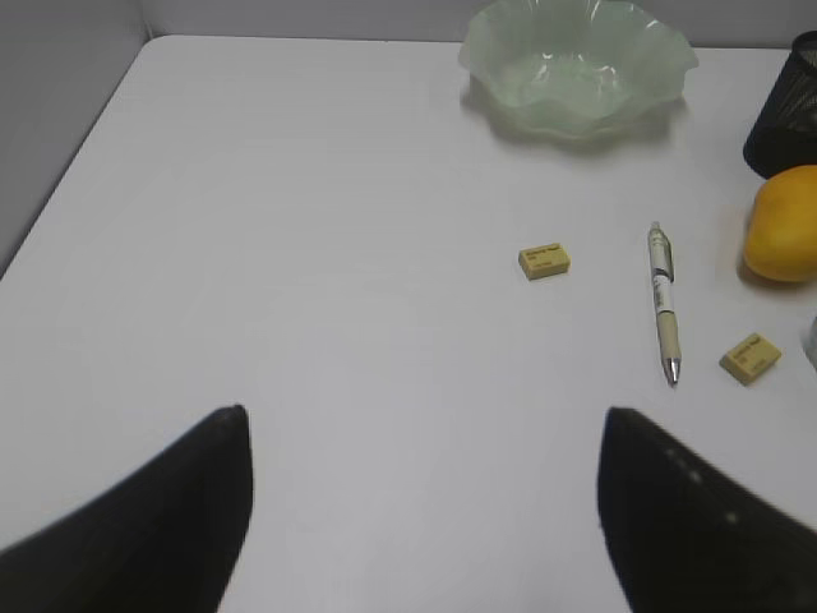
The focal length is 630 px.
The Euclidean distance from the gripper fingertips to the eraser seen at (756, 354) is 14.1 inches.
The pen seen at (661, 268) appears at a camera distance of 17.9 inches.
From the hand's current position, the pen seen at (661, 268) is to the right.
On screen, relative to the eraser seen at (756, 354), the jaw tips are lower.
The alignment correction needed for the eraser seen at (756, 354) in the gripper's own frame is 8.6 inches right and 4.5 inches down.
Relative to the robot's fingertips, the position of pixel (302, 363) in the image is higher.
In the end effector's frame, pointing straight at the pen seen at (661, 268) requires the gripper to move down.
